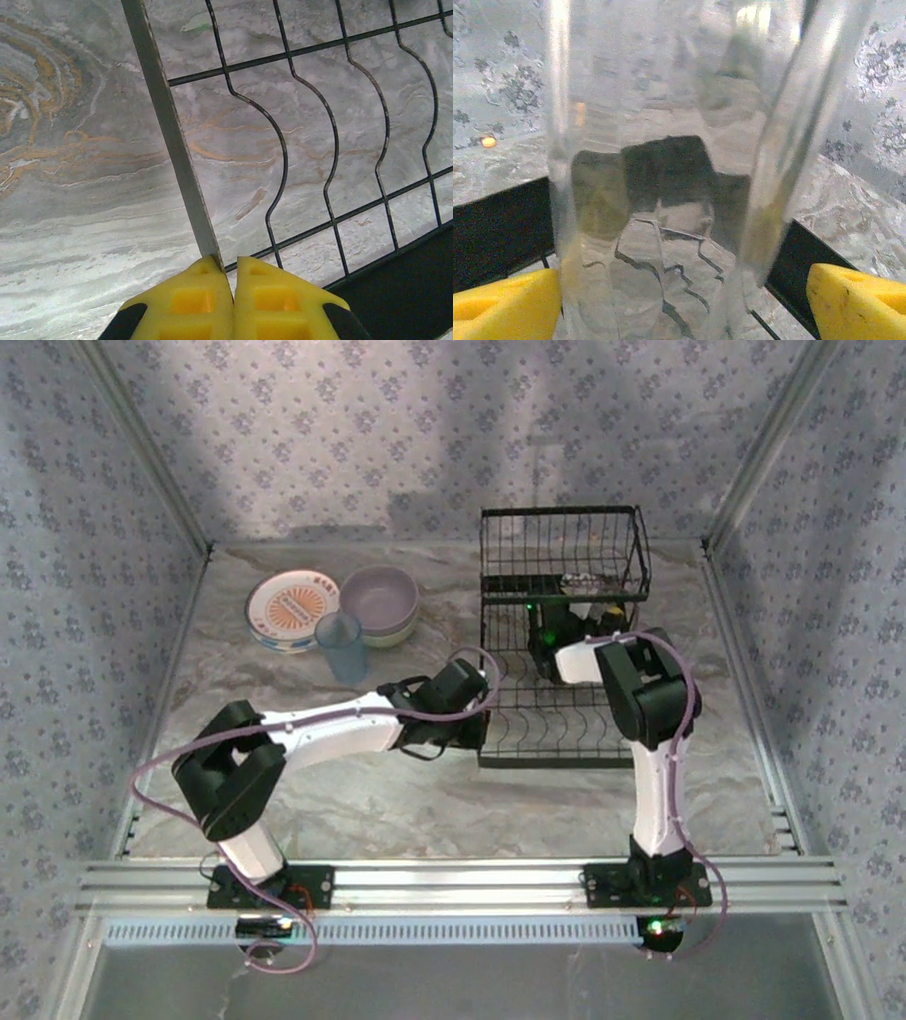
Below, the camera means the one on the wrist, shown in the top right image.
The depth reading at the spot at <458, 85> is 24.3 centimeters.
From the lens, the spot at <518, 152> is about 25.3 centimeters away.
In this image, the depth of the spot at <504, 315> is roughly 6.4 centimeters.
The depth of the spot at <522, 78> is 27.2 centimeters.
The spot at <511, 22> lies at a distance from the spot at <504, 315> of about 26.6 centimeters.
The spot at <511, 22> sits 24.3 centimeters from the camera.
